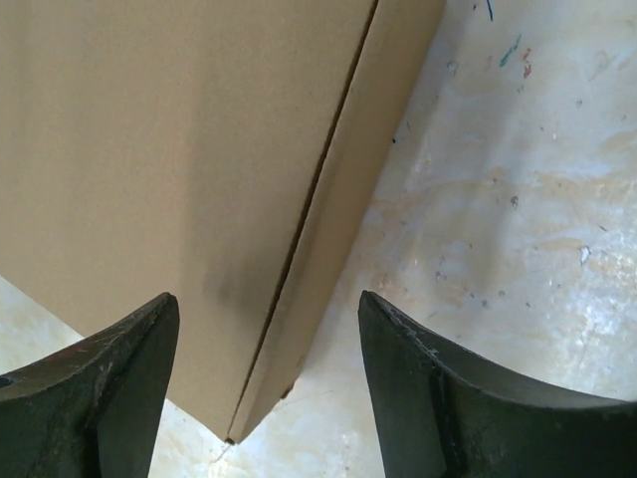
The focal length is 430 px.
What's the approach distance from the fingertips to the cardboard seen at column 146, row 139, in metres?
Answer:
0.052
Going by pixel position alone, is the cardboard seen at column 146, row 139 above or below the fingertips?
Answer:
above
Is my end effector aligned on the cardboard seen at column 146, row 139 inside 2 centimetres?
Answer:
no
